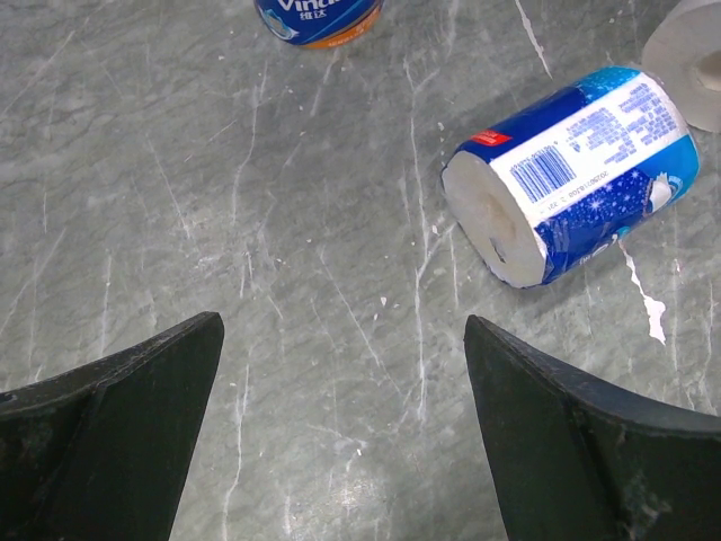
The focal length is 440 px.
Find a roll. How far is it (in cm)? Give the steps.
Pixel: (546, 186)
Opposite edges: (531, 105), (613, 240)
Apparent size = √((613 - 531)² + (240 - 105)²) = 158 px
Actual size ≈ 9.3 cm
Depth = focal length · actual size / apparent size = 440 · 9.3 / 158 = 25.9 cm
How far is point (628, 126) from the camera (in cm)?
24.2
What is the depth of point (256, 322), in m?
0.327
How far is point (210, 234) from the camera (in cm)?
33.2
